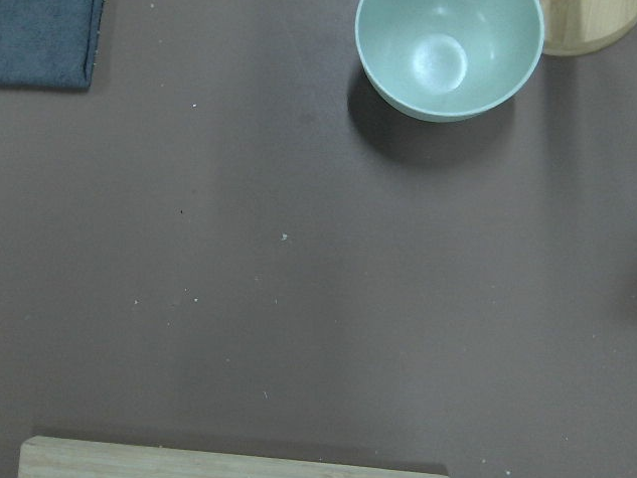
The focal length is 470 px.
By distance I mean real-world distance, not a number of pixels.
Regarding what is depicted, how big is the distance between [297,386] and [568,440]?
0.209 meters

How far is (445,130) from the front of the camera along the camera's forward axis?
0.384 m

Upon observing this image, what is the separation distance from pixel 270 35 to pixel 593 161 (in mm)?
288

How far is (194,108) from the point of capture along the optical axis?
402 mm

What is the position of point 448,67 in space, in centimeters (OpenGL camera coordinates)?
(10.7, 14.1, -38.4)

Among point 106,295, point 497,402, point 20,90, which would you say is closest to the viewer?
point 497,402

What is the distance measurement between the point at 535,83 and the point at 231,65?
25.6 centimetres

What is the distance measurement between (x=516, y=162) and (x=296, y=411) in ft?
0.873

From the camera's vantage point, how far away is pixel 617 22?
37.5 centimetres

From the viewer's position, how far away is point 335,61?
0.397 meters

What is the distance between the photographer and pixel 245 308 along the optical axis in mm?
379

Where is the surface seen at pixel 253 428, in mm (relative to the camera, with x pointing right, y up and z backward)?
(-51, -149, -367)

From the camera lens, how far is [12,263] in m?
0.397

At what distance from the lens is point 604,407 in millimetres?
350

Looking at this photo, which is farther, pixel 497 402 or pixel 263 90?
pixel 263 90

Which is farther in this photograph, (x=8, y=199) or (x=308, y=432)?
(x=8, y=199)

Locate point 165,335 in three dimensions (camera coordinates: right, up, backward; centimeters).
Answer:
(-12.5, -7.9, -38.1)

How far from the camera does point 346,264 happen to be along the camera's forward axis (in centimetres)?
37.7

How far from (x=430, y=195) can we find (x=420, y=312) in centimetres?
9.5

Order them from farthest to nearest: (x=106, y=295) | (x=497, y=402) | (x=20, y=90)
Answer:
1. (x=20, y=90)
2. (x=106, y=295)
3. (x=497, y=402)

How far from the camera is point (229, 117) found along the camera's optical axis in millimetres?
398

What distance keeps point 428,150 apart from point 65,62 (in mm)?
321
